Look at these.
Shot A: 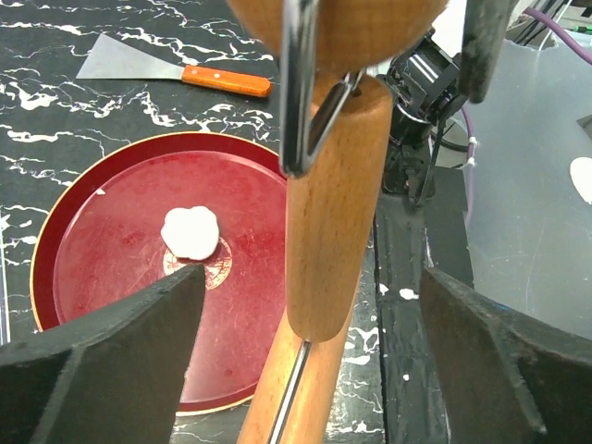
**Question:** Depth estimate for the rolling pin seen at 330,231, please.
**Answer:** I'd estimate 9.6 centimetres.

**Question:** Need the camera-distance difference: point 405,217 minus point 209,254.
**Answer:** 7.1 centimetres farther.

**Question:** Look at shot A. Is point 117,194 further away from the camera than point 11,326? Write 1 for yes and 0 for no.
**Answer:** 1

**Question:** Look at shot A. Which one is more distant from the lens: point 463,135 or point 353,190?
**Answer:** The more distant is point 463,135.

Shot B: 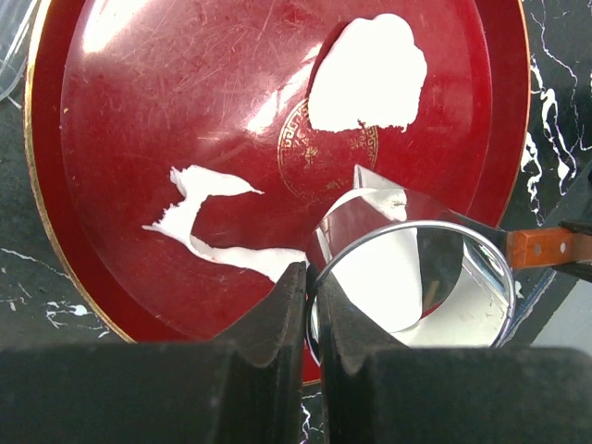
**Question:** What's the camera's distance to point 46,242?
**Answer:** Maybe 19.6 centimetres.

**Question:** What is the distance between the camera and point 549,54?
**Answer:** 30.6 centimetres from the camera.

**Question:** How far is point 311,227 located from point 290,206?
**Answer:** 2.2 centimetres or so.

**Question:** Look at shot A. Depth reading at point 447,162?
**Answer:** 53.7 centimetres from the camera.

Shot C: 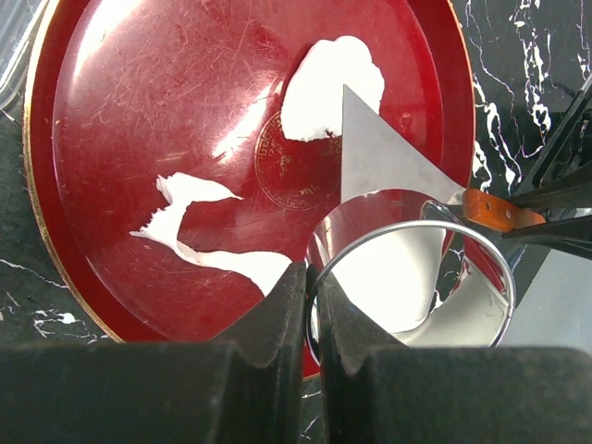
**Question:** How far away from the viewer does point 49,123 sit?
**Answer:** I'd estimate 18.9 centimetres.

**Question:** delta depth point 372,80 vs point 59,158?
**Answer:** That's about 7.4 centimetres.

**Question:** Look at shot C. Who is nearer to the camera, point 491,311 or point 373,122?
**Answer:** Point 491,311 is closest.

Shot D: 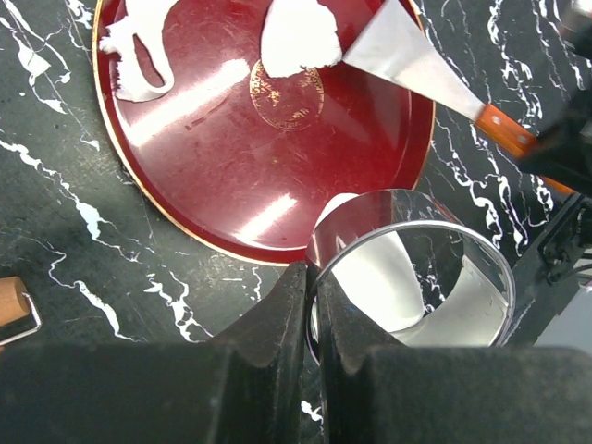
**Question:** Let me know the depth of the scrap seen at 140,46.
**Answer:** The depth is 29.8 centimetres.

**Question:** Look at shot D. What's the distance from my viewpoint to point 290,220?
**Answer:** Around 35.9 centimetres.

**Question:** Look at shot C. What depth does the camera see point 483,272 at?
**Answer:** 13.6 centimetres from the camera.

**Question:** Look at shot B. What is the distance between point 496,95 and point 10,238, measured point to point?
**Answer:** Close to 31.1 centimetres.

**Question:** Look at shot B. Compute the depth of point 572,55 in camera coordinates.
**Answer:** Approximately 31.8 centimetres.

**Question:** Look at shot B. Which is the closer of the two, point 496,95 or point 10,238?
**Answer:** The closer one is point 10,238.

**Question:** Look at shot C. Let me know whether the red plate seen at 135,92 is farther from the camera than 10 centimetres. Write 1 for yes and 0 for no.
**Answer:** 1

